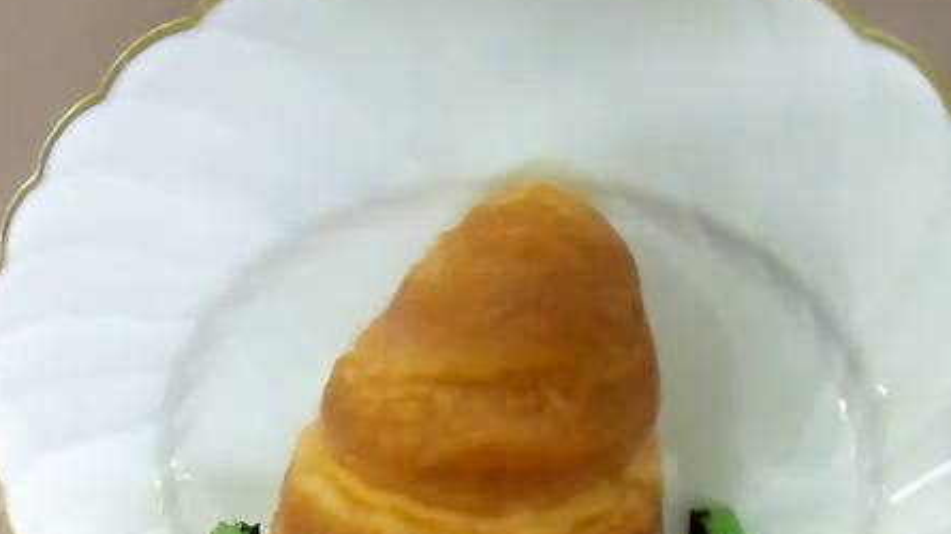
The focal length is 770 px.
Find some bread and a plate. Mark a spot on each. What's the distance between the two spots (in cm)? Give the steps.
Bread: at (481, 438), depth ≈ 10.2 cm
Plate: at (821, 182), depth ≈ 10.2 cm
Difference in the image plane ≈ 6.2 cm
Depth difference = 10.2 − 10.2 = 0.0 cm
Distance = √(difference in the image plane² + depth difference²) = √(6.2² + 0.0²) = 6.2 cm
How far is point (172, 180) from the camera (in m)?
0.116
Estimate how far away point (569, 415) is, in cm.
10.1
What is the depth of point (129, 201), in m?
0.118
